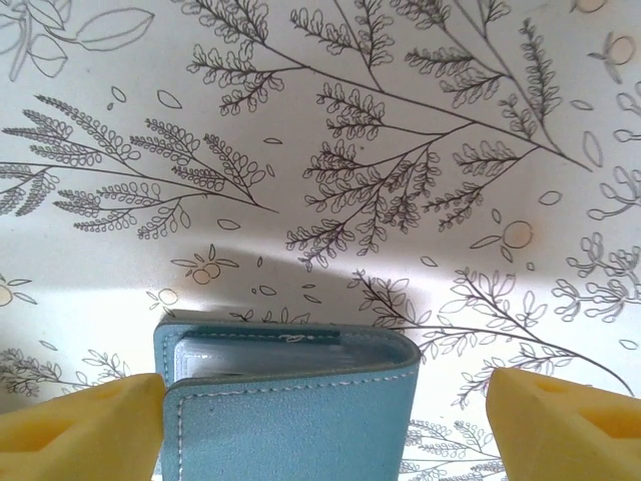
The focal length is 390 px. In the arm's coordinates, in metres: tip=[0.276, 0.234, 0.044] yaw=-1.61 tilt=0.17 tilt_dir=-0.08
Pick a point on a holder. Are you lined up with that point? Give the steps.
Holder: at (301, 421)
Going straight down, the gripper lands at: (328, 378)
Offset right in the image: about -0.007 m
Offset up in the image: about -0.010 m
Image right, in the arm's axes = (cos(yaw), sin(yaw)) = (cos(-1.61), sin(-1.61)) = (-0.039, -0.999)
Image up, in the arm's axes = (-sin(yaw), cos(yaw)) = (0.999, -0.039)
Move = offset right * image right + offset up * image up = -0.007 * (-0.039, -0.999) + (-0.010) * (0.999, -0.039) = (-0.010, 0.007) m
New position = tip + move = (0.276, 0.234) + (-0.010, 0.007) = (0.266, 0.241) m
Distance to move = sqrt((-0.010)^2 + 0.007^2) = 0.012 m
Lined up (within 0.02 m)? 0.012 < 0.02, so yes
